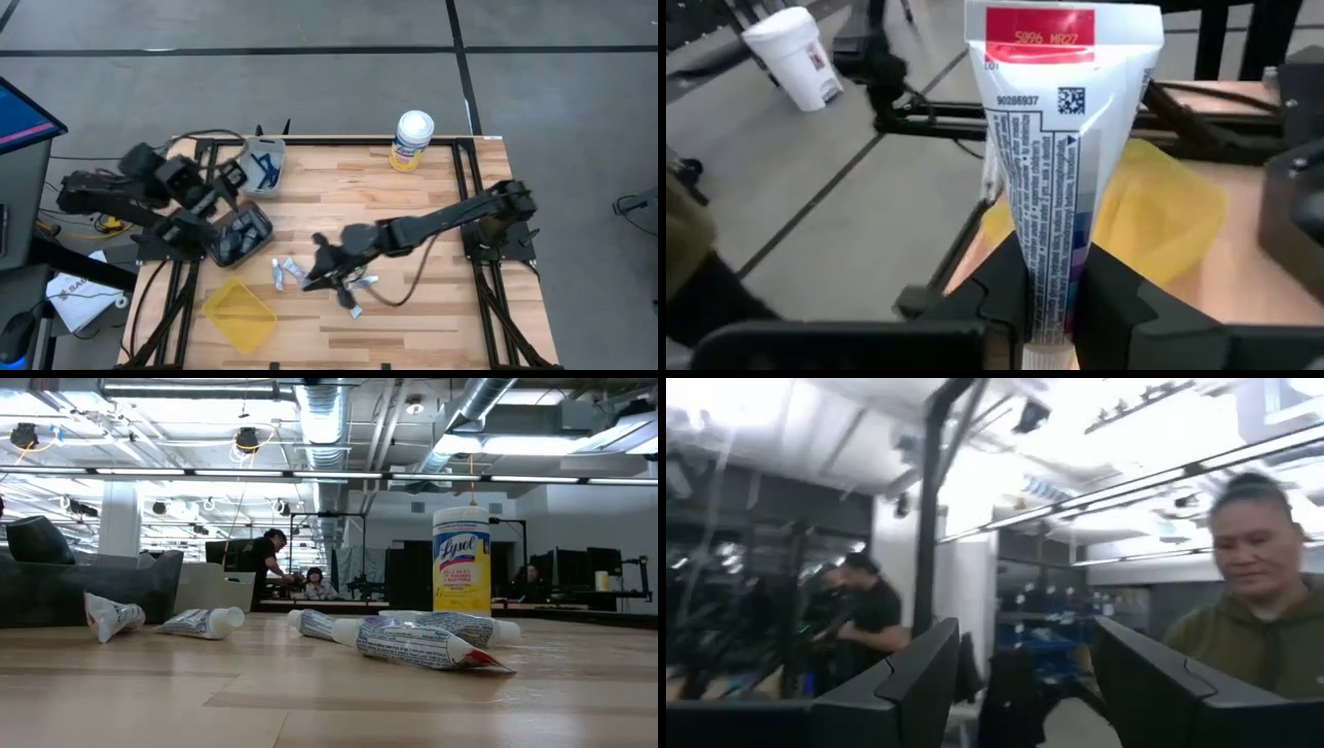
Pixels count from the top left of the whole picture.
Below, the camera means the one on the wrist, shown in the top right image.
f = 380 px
What's the camera depth reading for the spot at (719, 162)?
=> Approx. 2.67 metres.
how far apart the white tube at (1037, 144) and the spot at (697, 186)
=> Approx. 3.09 metres.
How far apart, point to point, are the spot at (1185, 176) and the spot at (719, 162)?
=> Approx. 3.13 metres.
I'd like the distance from the camera to the spot at (1185, 176).
=> Approx. 0.33 metres.
